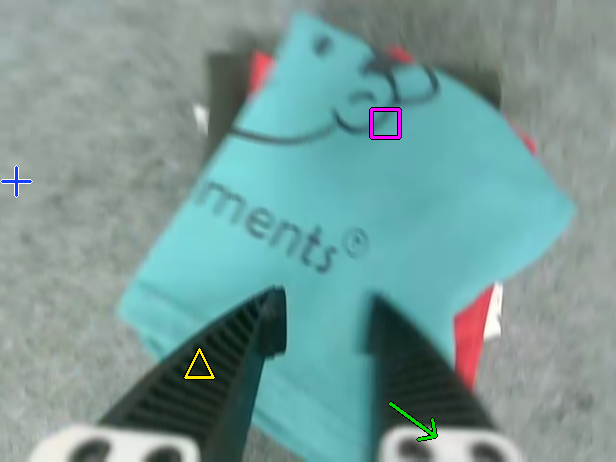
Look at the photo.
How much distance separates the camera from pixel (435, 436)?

Maybe 74 millimetres.

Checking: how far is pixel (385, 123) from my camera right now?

The depth is 204 millimetres.

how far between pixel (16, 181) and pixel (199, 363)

~229 millimetres

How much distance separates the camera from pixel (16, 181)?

It's 258 millimetres away.

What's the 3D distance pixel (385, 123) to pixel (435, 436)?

Around 156 millimetres, point to point.

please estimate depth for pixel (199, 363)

The depth is 97 millimetres.

